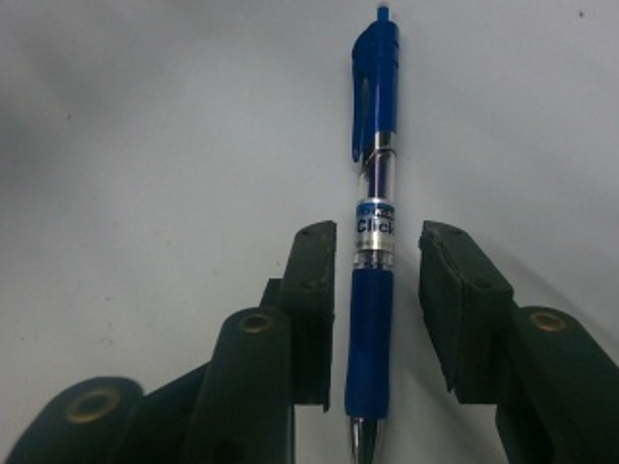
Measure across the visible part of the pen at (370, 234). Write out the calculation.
True size ~ 1.1 cm
Edge pixels: (356, 234), (393, 235)
Size in the image = sqrt((393 - 356)**2 + (235 - 234)**2) = 37 px
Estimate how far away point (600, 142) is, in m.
0.12
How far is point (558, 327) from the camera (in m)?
0.07
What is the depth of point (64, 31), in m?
0.20
